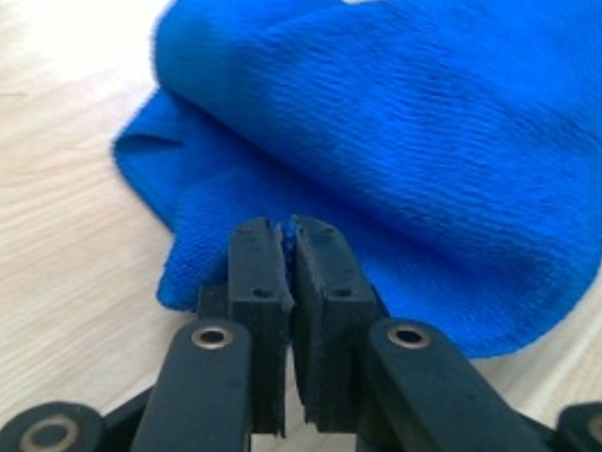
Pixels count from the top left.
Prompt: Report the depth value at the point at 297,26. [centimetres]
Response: 14.1 centimetres

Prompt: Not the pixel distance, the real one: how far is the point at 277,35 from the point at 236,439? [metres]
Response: 0.116 metres

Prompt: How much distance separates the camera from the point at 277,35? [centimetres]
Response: 13.9 centimetres

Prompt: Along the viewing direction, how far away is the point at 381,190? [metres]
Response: 0.137 metres

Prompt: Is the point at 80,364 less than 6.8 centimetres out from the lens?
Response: no

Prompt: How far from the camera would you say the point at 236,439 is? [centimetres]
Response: 5.2 centimetres

